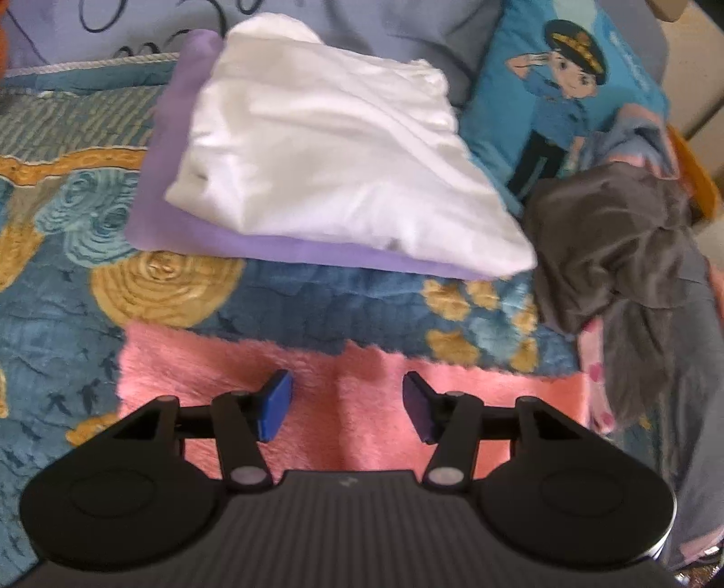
[request] Distance of the folded white garment seen at (326,154) from the lens?
a: 4.6 centimetres
b: 6.8 centimetres
c: 10.0 centimetres
d: 14.8 centimetres
[reply] d
[request] camera to the surface at (508,219) distance pls
a: 11.5 centimetres
b: 19.9 centimetres
[reply] b
[request] Depth reading at the teal cartoon pillow seen at (566,91)?
a: 100.9 centimetres
b: 52.0 centimetres
c: 26.8 centimetres
[reply] c
[request] Which object lies further away from the lens, the surface at (318,313) or the crumpled grey garment seen at (634,263)?
a: the crumpled grey garment seen at (634,263)
b: the surface at (318,313)
[reply] a
[request] What's the depth to the surface at (624,208)?
a: 49.2 centimetres
b: 27.4 centimetres
[reply] b
[request] how far away is the surface at (222,103) from the camera in this shot
a: 14.4 centimetres
b: 20.7 centimetres
[reply] a
